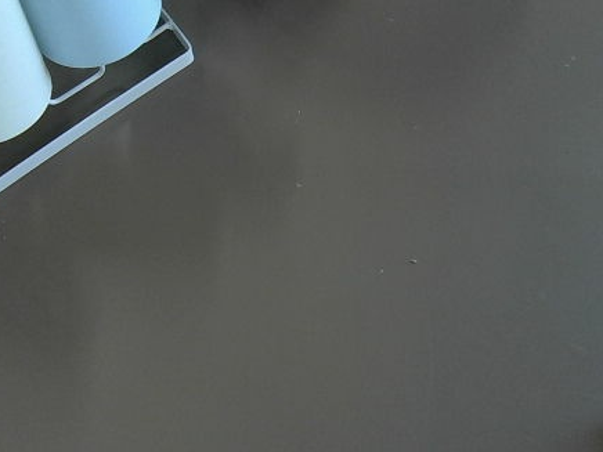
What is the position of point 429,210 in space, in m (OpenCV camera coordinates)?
(0.082, -0.010, 0.420)

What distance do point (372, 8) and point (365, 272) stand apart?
18.7cm

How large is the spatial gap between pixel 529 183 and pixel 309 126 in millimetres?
149

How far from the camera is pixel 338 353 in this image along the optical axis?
15.51 inches

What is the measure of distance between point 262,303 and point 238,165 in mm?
92

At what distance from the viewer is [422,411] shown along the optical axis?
1.272ft

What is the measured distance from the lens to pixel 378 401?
1.272 ft

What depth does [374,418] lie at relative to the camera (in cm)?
38.5

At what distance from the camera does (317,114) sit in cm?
43.3

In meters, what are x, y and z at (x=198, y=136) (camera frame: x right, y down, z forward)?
(-0.068, -0.059, 0.425)

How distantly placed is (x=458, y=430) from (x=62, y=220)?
10.93 inches

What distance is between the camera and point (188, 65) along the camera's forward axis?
0.437 m

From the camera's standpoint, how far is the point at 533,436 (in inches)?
15.26

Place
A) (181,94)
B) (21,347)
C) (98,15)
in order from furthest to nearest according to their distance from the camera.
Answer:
1. (181,94)
2. (21,347)
3. (98,15)

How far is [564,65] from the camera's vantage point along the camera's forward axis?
1.481 feet

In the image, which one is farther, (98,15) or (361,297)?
(361,297)

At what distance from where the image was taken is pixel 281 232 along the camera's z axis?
0.411 metres

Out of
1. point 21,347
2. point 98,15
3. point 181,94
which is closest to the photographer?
point 98,15

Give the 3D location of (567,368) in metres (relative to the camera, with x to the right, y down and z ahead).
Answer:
(0.163, 0.087, 0.399)

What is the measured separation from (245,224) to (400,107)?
0.131 meters

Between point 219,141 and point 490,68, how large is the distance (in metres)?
0.191

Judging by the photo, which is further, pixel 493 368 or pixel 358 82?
pixel 358 82
